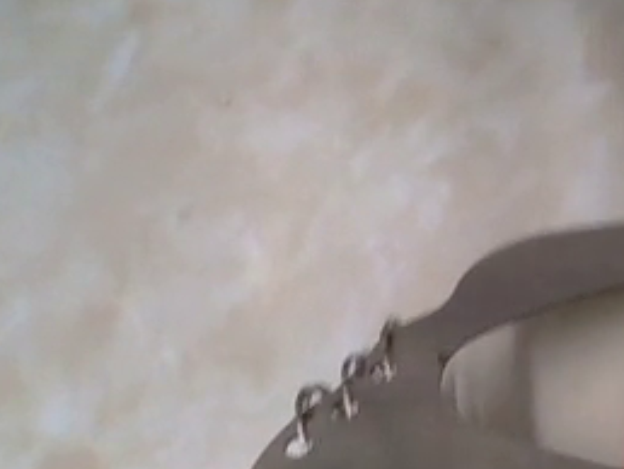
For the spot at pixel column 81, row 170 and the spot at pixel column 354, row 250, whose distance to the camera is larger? The spot at pixel column 81, row 170 lies farther out.
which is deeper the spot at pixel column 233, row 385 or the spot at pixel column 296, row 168 The spot at pixel column 296, row 168, I'd say.
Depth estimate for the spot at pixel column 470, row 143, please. Maybe 21.7 cm.
